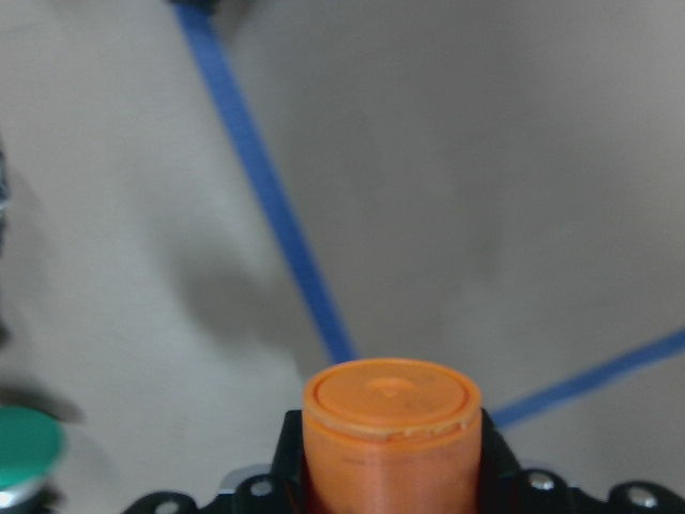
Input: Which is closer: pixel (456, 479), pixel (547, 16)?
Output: Pixel (456, 479).
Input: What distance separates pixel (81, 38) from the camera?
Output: 6.4 in.
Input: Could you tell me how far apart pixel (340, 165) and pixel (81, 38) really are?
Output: 3.7 in.
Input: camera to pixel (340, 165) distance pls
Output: 6.9 in.
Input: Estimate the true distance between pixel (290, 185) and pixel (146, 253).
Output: 2.2 in.
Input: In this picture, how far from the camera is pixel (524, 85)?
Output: 6.9 in.
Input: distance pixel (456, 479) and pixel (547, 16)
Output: 6.0 in.
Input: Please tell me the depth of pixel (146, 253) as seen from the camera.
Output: 7.0 in.
